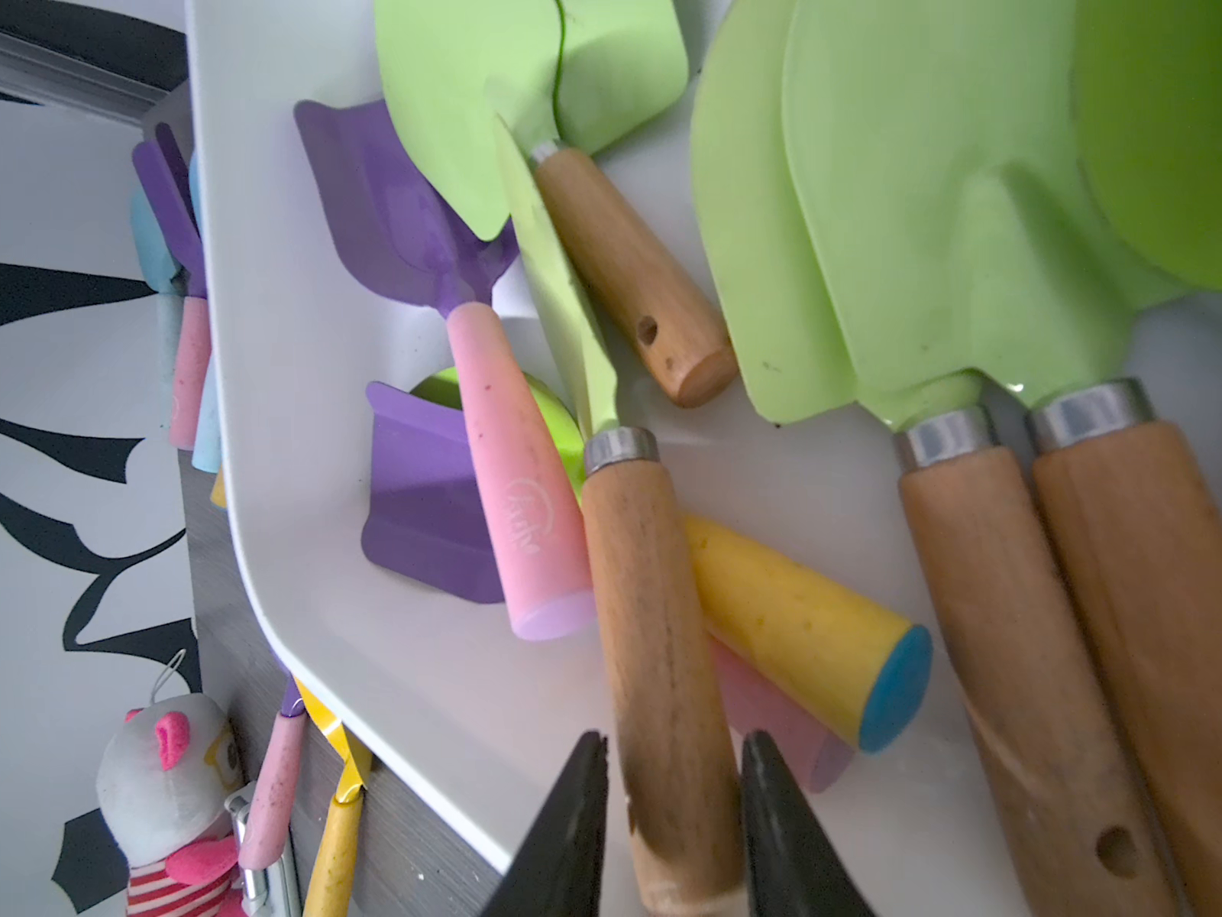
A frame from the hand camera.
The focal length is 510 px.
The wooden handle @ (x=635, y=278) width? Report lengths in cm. 2.2 cm
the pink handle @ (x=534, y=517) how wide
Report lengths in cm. 2.2 cm
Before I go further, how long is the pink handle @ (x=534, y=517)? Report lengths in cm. 9.7 cm
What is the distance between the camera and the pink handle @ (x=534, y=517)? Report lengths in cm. 12.8 cm
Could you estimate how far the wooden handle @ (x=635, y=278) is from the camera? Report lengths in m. 0.128 m
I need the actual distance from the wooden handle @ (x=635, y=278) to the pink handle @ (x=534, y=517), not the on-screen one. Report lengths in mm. 61 mm
